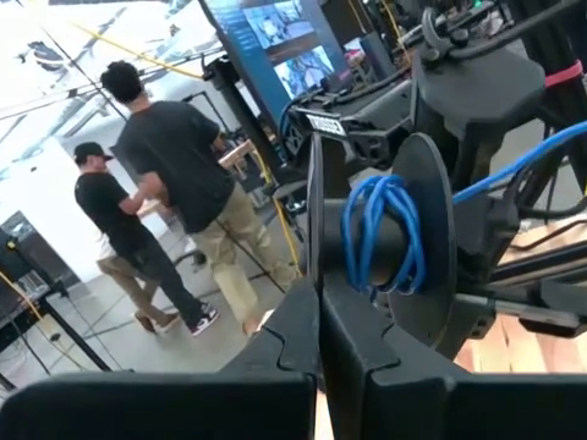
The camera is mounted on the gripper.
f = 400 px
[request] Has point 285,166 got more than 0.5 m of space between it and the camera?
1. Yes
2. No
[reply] 1. Yes
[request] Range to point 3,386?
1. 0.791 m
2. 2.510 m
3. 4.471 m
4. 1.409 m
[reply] 2. 2.510 m
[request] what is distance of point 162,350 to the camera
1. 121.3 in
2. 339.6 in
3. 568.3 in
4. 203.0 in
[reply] 1. 121.3 in
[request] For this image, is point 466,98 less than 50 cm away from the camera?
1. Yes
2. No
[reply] 1. Yes
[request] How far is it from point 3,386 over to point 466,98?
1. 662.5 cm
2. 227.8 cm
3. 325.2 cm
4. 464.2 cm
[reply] 3. 325.2 cm
